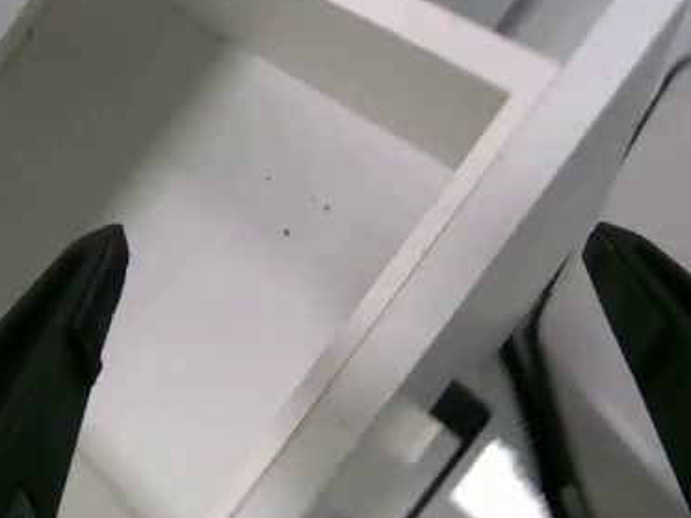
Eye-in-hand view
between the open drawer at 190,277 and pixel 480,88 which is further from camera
the open drawer at 190,277

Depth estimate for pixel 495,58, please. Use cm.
23.0 centimetres

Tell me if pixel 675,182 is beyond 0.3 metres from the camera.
yes

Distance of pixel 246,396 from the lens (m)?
0.371 metres

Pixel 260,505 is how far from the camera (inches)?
7.4 inches

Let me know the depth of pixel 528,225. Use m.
0.206 metres

